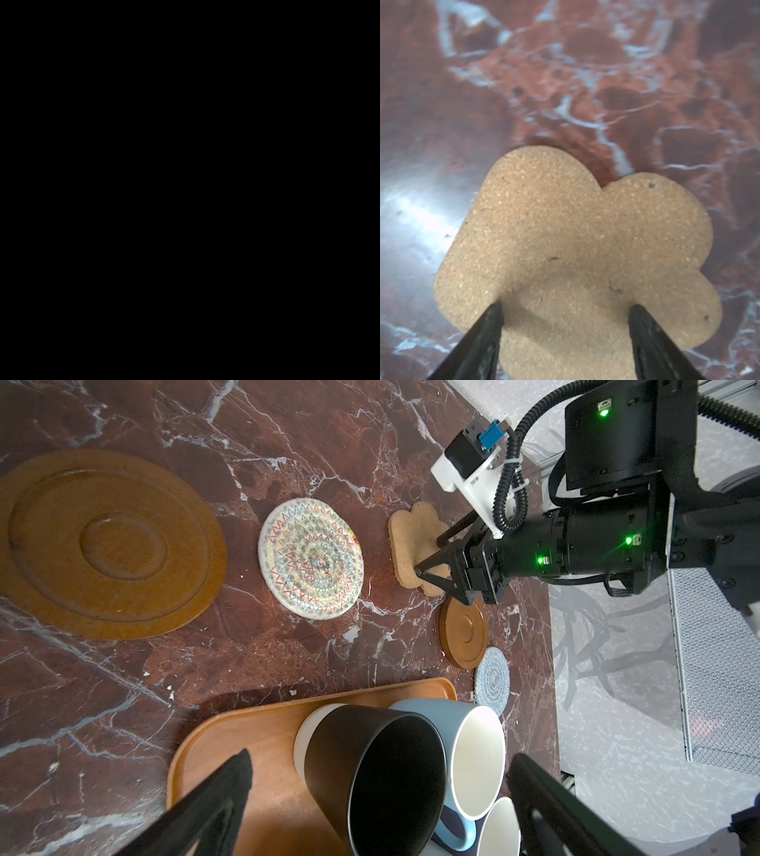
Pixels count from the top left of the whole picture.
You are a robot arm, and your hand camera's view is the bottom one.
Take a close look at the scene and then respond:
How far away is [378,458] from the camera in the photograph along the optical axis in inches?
12.49

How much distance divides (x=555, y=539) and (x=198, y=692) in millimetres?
305

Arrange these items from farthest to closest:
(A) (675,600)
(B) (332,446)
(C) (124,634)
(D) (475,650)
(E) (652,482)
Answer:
1. (A) (675,600)
2. (D) (475,650)
3. (B) (332,446)
4. (E) (652,482)
5. (C) (124,634)

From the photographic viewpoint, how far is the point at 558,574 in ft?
0.79

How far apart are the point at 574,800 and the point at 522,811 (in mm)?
22

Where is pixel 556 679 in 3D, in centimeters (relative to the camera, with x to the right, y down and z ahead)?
(45.7, 14.9, 68.5)

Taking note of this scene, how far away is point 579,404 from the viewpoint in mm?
190

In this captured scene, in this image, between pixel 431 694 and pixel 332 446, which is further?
pixel 431 694

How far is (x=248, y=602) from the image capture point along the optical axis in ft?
0.71

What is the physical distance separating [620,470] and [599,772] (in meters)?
0.70

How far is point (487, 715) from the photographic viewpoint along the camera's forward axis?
24.3 centimetres

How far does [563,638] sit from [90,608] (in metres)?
0.82

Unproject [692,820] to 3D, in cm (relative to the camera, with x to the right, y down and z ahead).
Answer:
(59.6, 36.2, 50.6)

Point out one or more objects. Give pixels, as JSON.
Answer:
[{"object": "black cup", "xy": [371, 763]}]

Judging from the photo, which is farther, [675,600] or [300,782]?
[675,600]

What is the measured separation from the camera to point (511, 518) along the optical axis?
0.806 ft

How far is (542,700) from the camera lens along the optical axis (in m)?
0.57

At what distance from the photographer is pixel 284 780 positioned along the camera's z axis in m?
0.22
